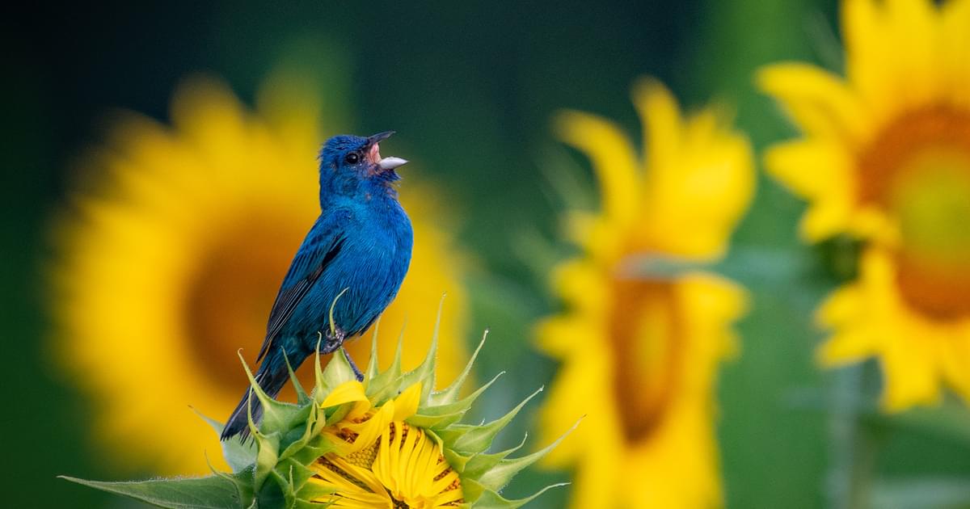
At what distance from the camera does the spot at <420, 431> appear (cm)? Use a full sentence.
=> From the viewpoint of this photo, the spot at <420, 431> is 65.1 centimetres away.
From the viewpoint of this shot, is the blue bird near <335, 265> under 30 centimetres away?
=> No
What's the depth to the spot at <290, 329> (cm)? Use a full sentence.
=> The photo places the spot at <290, 329> at a depth of 68.6 centimetres.
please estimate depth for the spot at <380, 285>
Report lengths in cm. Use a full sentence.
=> The camera is separated from the spot at <380, 285> by 69.7 centimetres.
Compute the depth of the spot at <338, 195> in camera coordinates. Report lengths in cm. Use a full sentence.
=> Seen from the camera, the spot at <338, 195> lies at a depth of 69.8 centimetres.
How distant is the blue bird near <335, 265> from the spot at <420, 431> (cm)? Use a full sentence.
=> From the spot at <420, 431> to the blue bird near <335, 265> it is 8.6 centimetres.
